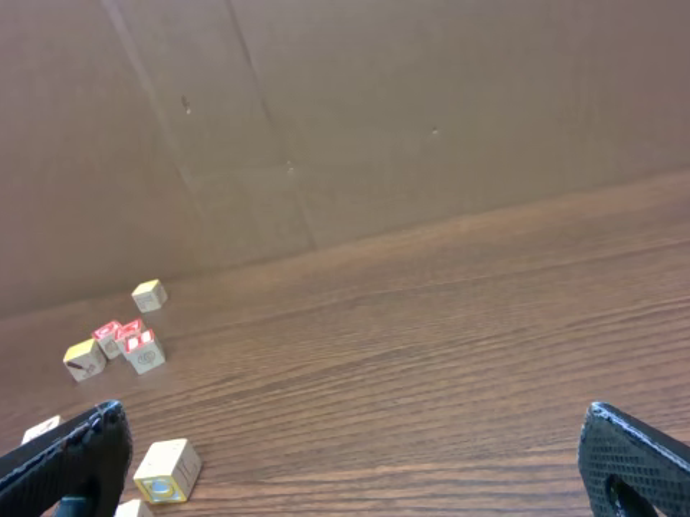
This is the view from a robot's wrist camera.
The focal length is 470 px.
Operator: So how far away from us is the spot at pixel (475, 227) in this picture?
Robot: approximately 573 mm
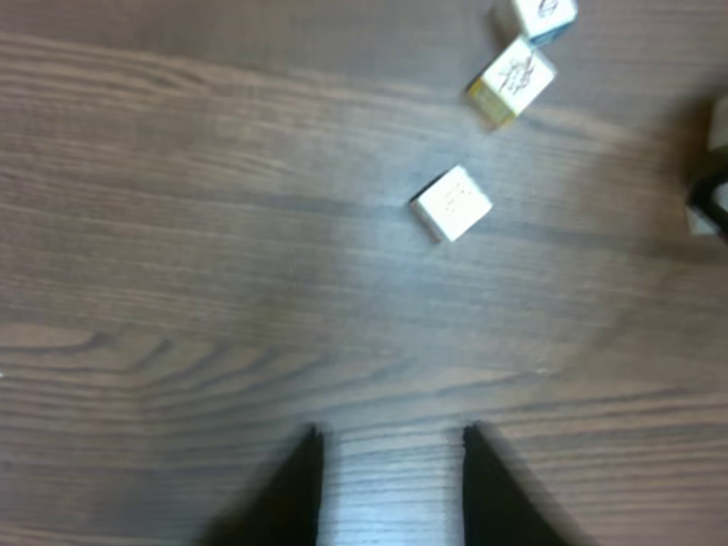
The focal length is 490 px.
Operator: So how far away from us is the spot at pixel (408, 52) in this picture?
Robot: approximately 290 mm
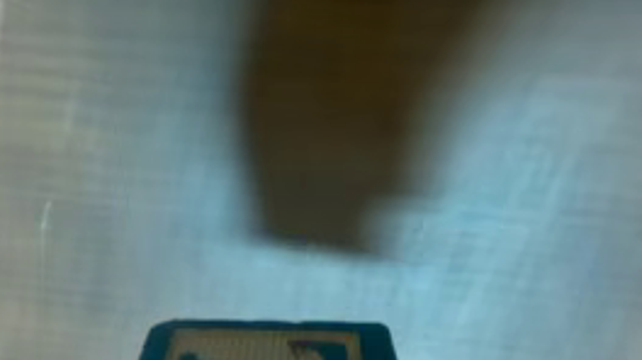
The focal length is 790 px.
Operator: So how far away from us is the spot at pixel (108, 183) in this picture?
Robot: approximately 116 mm
